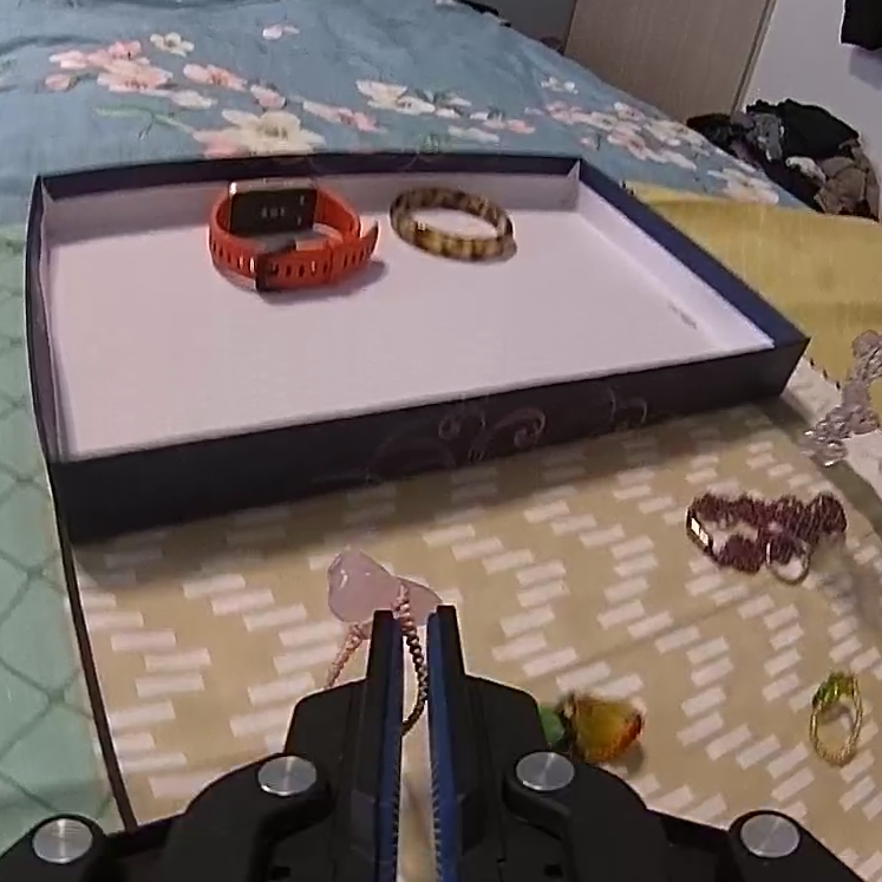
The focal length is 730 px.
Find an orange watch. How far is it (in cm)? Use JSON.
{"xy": [285, 262], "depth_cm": 27.9}
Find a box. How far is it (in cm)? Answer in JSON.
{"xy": [187, 396], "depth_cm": 23.6}
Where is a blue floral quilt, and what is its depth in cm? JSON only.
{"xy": [2, 60], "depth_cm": 63.7}
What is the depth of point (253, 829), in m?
0.07
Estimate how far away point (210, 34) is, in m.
0.91
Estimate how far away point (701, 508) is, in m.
0.24
